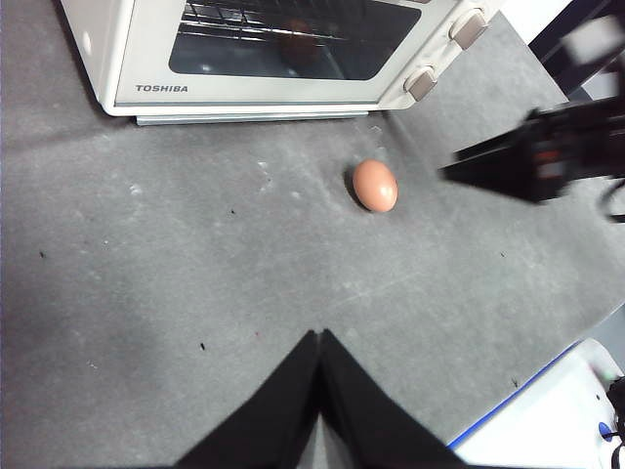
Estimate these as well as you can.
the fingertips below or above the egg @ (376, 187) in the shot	below
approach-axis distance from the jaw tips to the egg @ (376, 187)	33.9 centimeters
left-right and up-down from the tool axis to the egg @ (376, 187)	right by 5.7 centimeters and down by 4.2 centimeters
